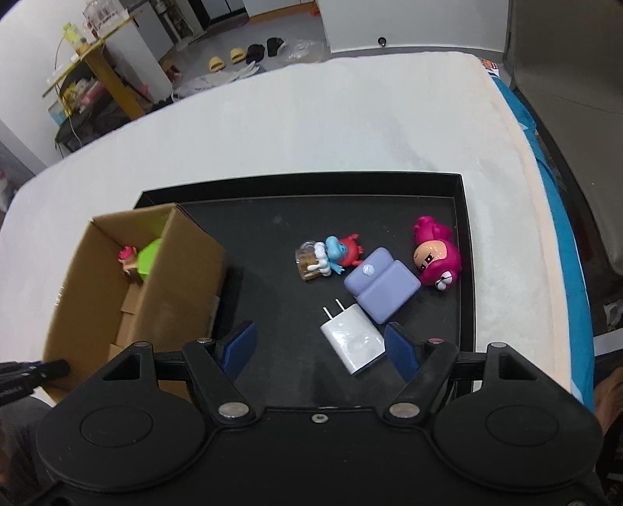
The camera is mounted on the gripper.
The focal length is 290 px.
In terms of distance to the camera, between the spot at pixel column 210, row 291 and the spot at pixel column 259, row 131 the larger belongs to the spot at pixel column 259, row 131.
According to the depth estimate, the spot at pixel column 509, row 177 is 0.26 metres from the camera.
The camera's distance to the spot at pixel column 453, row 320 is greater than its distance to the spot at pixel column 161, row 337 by 0.03 metres.
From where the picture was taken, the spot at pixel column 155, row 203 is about 0.37 metres away.
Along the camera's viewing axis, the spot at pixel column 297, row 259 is 0.26 metres out.
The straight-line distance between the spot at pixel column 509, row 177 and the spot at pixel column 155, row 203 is 0.46 metres.
